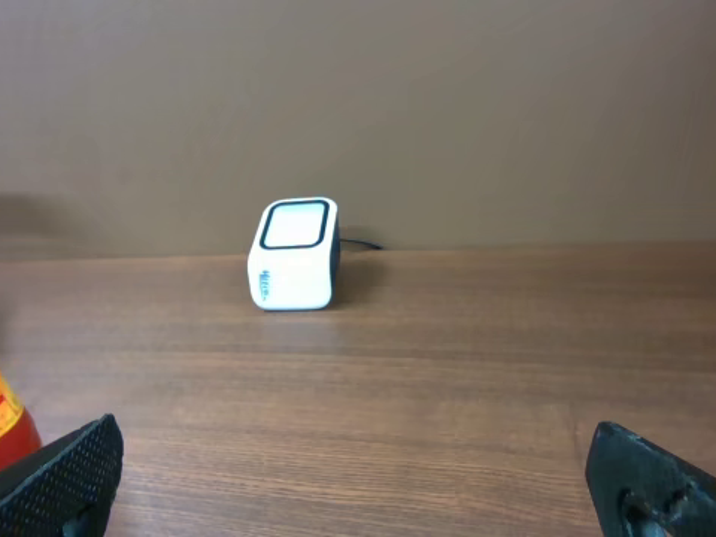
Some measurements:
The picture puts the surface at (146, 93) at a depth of 60.2 centimeters.
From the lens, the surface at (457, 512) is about 28.7 centimeters away.
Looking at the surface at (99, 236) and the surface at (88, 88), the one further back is the surface at (99, 236).
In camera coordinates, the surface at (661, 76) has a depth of 50.4 centimeters.
